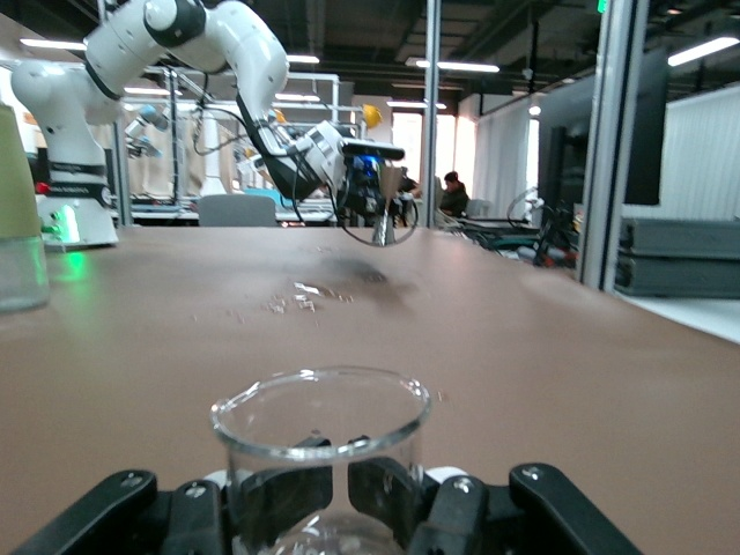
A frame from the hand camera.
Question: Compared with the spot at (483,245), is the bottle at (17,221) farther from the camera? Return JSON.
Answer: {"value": false}

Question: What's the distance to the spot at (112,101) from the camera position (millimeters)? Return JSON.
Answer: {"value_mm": 1005}

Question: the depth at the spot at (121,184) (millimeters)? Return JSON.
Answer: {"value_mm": 1615}

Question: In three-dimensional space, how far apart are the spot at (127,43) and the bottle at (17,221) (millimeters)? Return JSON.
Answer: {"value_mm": 557}

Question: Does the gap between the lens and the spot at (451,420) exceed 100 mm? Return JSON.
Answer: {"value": true}

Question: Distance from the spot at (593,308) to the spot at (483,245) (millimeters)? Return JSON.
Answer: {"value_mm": 712}

